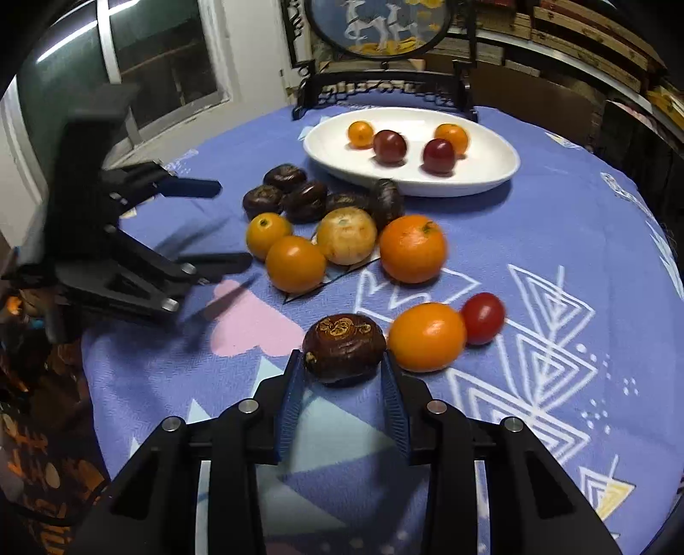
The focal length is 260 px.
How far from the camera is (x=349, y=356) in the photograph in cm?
11.4

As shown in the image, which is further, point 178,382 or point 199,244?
point 199,244

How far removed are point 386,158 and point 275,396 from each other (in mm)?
255

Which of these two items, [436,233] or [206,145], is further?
[206,145]

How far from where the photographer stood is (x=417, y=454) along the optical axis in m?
0.06

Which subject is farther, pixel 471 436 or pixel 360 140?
pixel 360 140

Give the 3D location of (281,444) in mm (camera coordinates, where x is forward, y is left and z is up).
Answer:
(69, 19, -47)

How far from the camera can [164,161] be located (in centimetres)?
96.4

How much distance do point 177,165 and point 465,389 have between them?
0.54 m

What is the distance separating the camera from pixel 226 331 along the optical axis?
0.16 metres

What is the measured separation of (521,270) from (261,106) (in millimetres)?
1559

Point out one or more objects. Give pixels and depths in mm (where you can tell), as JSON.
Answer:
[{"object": "patterned sleeve", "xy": [43, 427]}, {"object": "orange", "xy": [427, 337], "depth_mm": 115}, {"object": "white plate", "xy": [470, 179]}, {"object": "round painted screen", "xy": [376, 25]}, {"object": "red tomato", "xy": [483, 318], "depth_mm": 125}]

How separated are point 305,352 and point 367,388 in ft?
0.12

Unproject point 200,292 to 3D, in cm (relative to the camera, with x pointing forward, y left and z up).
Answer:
(18.3, 11.1, -0.2)

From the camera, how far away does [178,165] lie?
37.8 cm

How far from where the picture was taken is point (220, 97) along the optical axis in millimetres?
1035

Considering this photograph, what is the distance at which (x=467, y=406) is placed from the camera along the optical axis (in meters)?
0.12

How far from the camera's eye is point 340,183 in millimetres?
261
